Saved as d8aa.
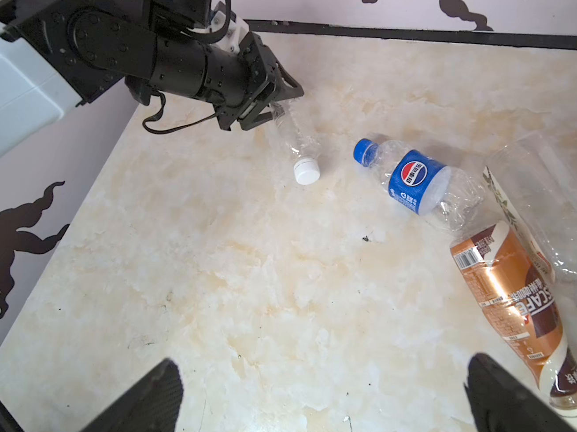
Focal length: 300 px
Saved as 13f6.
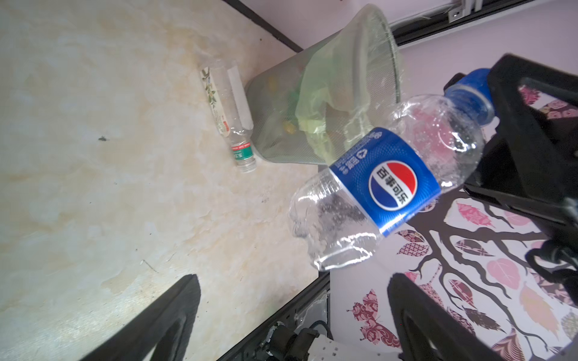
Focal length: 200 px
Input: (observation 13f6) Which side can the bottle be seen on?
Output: right
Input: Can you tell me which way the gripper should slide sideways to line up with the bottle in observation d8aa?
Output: right
